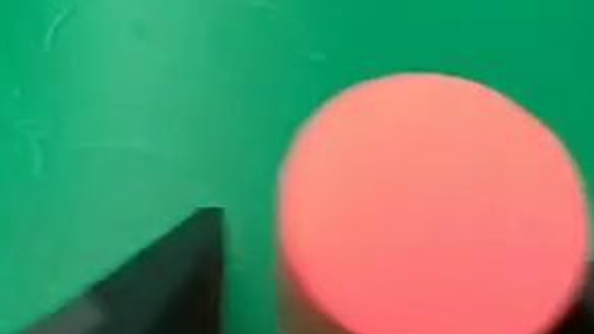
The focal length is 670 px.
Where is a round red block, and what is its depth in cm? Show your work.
Pixel: (433, 214)
Endpoints: (279, 229), (588, 229)
Size in pixels = 588 - 279 = 309 px
Real size ≈ 3.3 cm
Depth = focal length * real size / size in pixels = 670 * 3.3 / 309 = 7.2 cm
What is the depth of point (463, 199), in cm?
7.1
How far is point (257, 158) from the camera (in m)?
0.138
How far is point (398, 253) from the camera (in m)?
0.069
